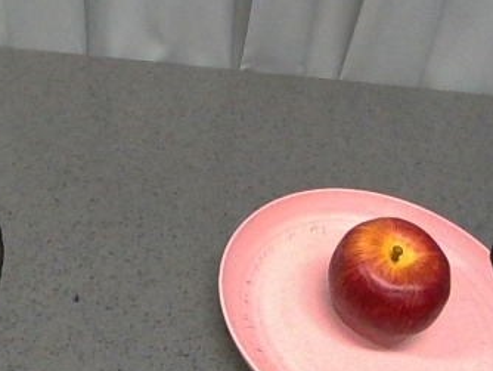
[request] Width across the apple, please. Use inches. No need to be exact.
[reply] Approx. 3 inches
